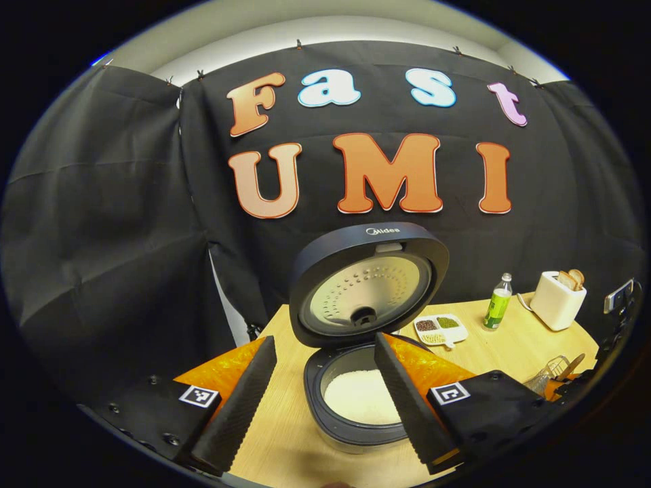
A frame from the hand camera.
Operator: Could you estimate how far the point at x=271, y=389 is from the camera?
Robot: about 39.0 centimeters
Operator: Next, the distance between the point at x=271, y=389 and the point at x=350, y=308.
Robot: about 32.8 centimeters
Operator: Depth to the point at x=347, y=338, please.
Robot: about 35.0 centimeters
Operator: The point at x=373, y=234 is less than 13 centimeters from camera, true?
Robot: no
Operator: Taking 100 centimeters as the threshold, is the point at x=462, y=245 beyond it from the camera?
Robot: no
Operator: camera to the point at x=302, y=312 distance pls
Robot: about 27.6 centimeters
